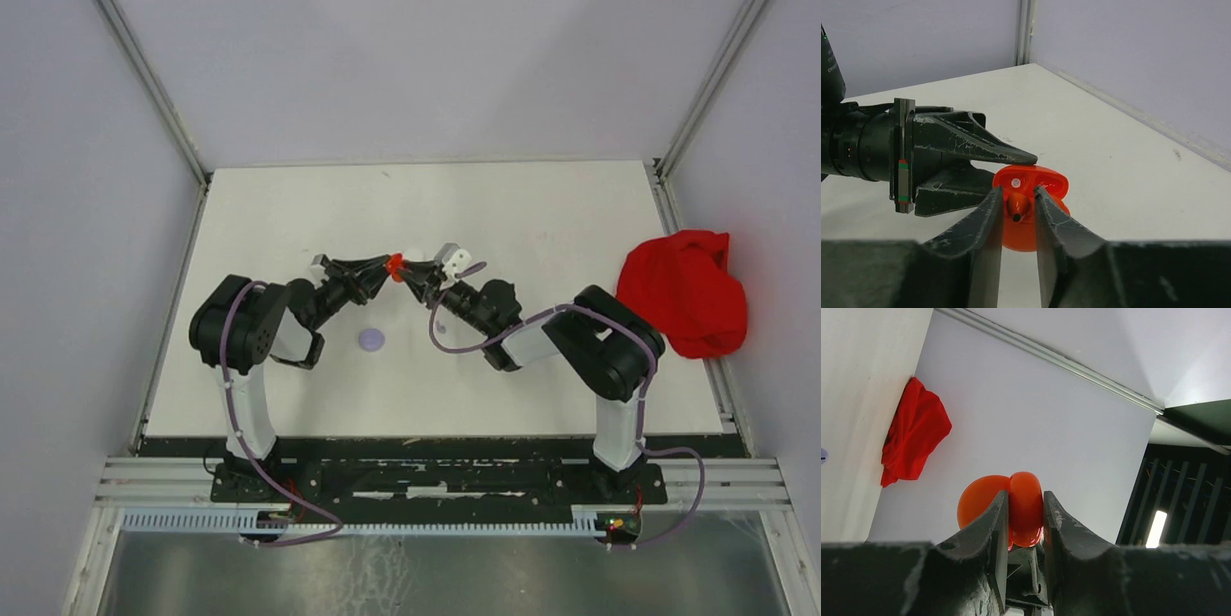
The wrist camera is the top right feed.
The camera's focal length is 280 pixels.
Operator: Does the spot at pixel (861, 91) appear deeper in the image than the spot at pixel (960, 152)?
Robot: Yes
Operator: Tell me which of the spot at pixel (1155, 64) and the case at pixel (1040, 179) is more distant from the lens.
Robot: The spot at pixel (1155, 64)
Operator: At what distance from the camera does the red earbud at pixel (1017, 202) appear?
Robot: Approx. 0.16 m
